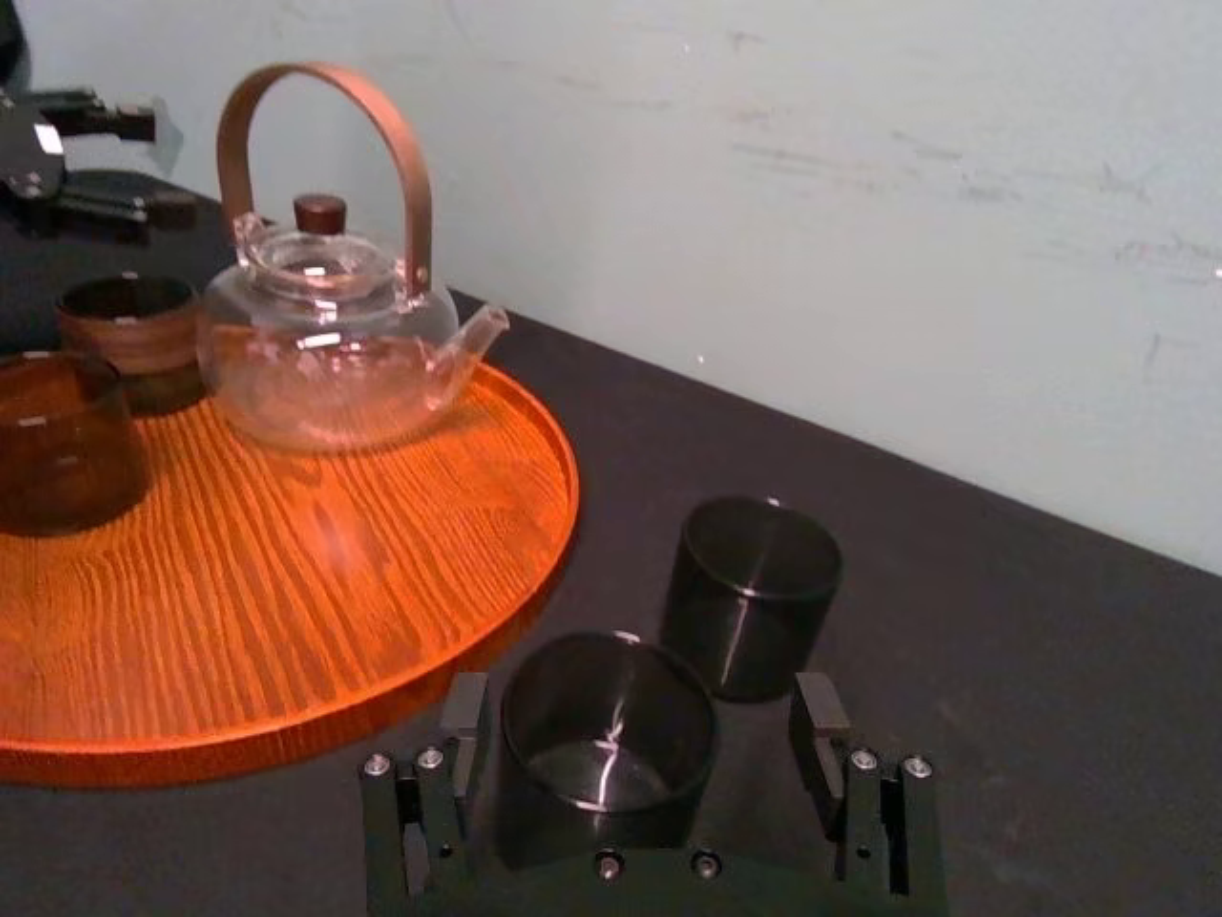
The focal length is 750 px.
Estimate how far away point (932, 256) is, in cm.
44.9
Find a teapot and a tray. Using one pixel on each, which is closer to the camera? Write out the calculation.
Teapot: at (333, 344), depth ≈ 38.0 cm
Tray: at (281, 602), depth ≈ 31.9 cm
Depths: 31.9 < 38.0
Answer: tray
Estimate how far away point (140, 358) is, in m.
0.40
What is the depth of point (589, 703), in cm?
26.7
